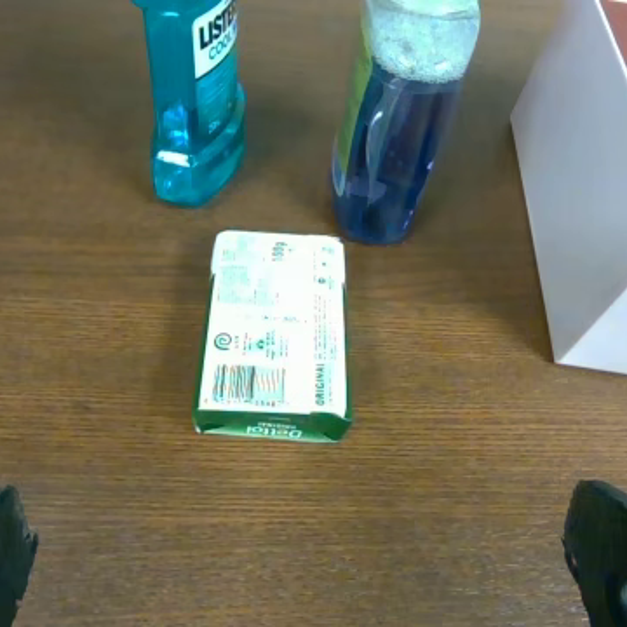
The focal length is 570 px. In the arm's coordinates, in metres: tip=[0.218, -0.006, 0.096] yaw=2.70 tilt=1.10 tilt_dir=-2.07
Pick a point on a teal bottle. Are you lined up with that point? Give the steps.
Teal bottle: at (188, 25)
Spot straight below the gripper: (267, 620)
Offset right in the image: about -0.045 m
Offset up in the image: about 0.188 m
Image right, in the arm's axes = (cos(yaw), sin(yaw)) = (cos(2.70), sin(2.70)) = (-0.904, 0.427)
Image up, in the arm's axes = (-sin(yaw), cos(yaw)) = (-0.427, -0.904)
Move = offset right * image right + offset up * image up = -0.045 * (-0.904, 0.427) + 0.188 * (-0.427, -0.904) = (-0.040, -0.189) m
Target = tip + move = (0.218, -0.006) + (-0.040, -0.189) = (0.178, -0.195) m
Length of the move = sqrt((-0.040)^2 + (-0.189)^2) = 0.193 m
Lined up (within 0.02 m)? 0.193 >= 0.02, so no
